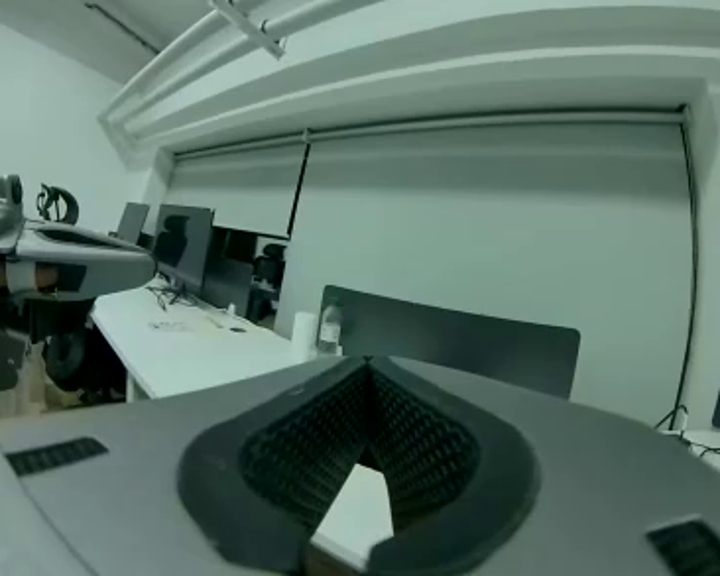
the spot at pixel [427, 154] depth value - 115 centimeters
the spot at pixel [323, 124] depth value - 139 centimeters
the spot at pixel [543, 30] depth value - 67 centimeters
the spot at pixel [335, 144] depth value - 142 centimeters
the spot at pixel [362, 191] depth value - 132 centimeters
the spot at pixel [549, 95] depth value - 79 centimeters
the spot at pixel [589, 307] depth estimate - 85 centimeters
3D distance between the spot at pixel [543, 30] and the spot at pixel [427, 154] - 67 centimeters
